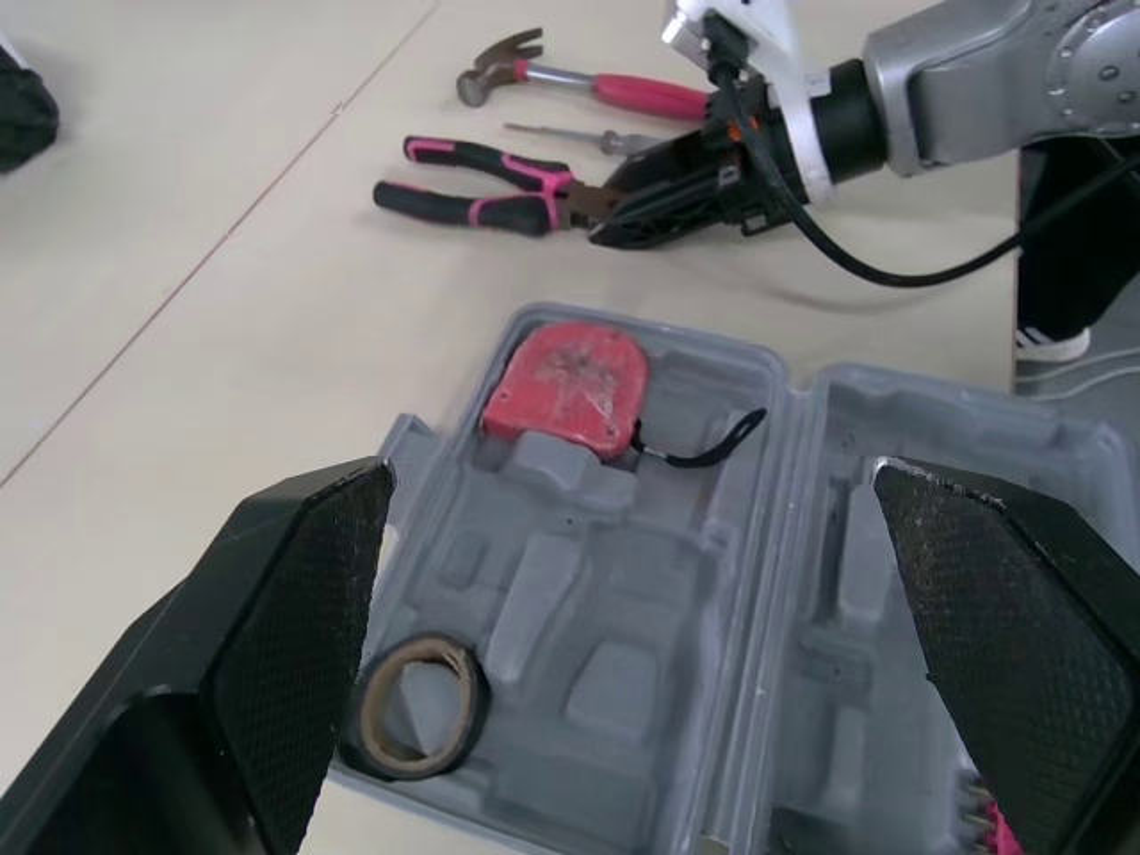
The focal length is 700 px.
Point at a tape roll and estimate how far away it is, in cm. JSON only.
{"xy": [394, 761], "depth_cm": 21.1}
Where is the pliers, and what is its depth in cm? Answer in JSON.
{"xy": [556, 200], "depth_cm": 36.0}
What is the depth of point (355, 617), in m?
0.09
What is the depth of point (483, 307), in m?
0.34
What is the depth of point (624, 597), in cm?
24.8
